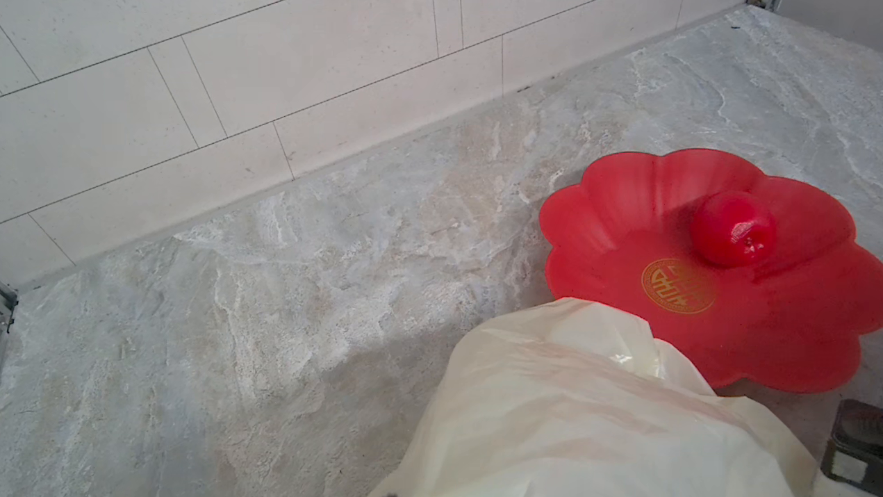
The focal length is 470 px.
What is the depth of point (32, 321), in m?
0.508
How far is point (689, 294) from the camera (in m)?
0.403
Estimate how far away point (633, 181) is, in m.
0.460
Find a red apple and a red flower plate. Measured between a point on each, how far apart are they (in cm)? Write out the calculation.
Red apple: at (735, 220), depth ≈ 40.5 cm
Red flower plate: at (768, 322), depth ≈ 37.3 cm
Gap in the image plane ≈ 7.8 cm
Depth gap = 40.5 - 37.3 = 3.2 cm
Distance = √(gap in the image plane² + depth gap²) = √(7.8² + 3.2²) = 8.4 cm
